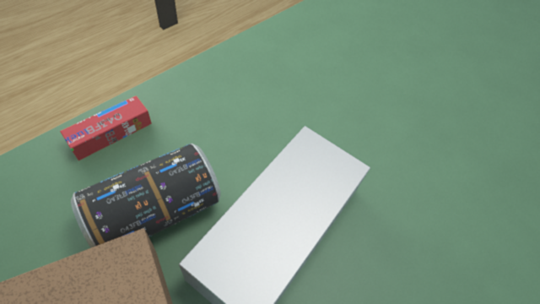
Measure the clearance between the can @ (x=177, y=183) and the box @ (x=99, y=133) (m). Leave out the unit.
0.064

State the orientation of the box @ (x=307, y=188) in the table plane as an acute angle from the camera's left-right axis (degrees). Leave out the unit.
53

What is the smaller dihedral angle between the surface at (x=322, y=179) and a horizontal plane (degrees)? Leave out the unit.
0

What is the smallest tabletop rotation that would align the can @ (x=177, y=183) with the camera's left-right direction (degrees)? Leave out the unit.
32

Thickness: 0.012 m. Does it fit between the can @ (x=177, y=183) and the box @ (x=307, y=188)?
yes

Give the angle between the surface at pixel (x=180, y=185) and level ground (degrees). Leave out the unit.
31

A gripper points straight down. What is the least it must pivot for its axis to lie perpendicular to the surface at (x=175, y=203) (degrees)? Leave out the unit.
55

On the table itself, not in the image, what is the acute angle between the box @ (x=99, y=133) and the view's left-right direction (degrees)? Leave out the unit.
39

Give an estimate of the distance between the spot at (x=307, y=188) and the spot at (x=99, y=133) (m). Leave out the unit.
0.232

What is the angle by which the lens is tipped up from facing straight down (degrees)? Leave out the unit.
33

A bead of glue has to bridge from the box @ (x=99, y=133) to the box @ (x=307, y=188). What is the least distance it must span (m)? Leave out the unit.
0.158

